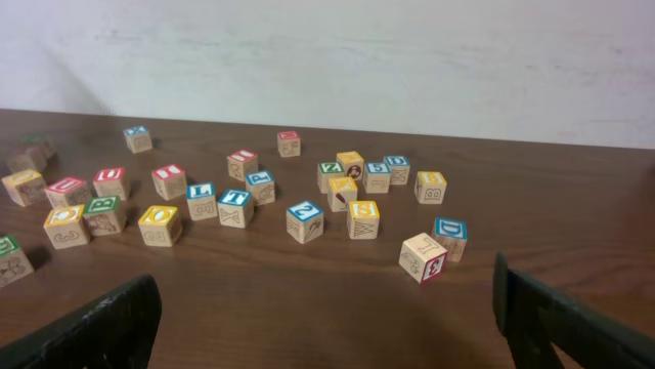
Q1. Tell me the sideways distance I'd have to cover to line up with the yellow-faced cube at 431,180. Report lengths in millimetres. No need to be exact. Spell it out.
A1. one hundred twenty-nine millimetres right

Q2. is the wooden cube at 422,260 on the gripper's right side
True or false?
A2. true

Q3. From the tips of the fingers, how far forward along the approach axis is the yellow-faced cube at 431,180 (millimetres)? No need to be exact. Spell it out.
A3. three hundred one millimetres

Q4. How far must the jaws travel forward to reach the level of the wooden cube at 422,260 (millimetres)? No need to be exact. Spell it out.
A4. one hundred seventy-three millimetres

